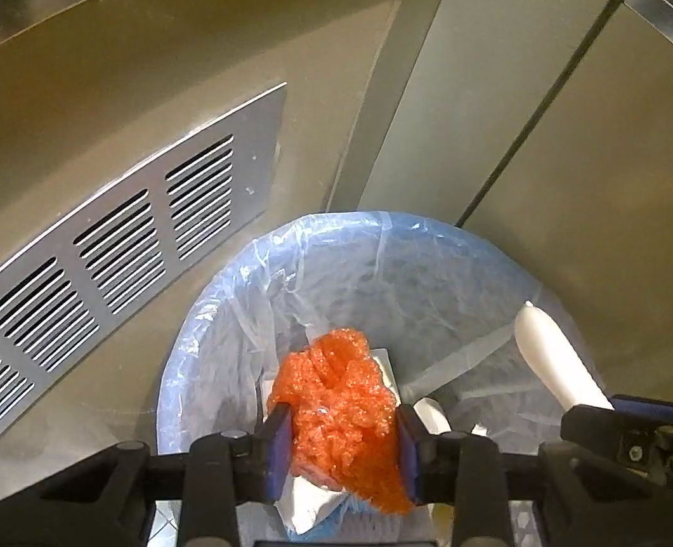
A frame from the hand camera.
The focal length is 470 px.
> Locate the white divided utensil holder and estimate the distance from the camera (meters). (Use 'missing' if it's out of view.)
missing
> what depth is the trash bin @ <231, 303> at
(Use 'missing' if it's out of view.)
0.233 meters
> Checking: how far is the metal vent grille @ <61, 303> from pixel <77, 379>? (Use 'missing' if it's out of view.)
0.060 meters
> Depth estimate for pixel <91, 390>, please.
0.203 meters
